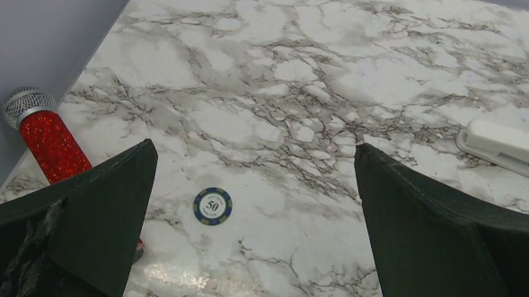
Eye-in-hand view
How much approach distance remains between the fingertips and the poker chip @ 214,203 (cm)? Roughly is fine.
8

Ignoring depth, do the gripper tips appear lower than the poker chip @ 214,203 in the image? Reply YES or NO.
NO

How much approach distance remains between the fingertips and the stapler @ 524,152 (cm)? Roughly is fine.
13

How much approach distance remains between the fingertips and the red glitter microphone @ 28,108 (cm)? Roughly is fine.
15

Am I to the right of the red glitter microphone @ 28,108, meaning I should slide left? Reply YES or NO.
YES

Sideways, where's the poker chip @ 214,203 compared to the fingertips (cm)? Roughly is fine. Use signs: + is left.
5

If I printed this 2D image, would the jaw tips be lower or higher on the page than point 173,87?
lower

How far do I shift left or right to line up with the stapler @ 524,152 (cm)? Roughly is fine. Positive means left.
-29

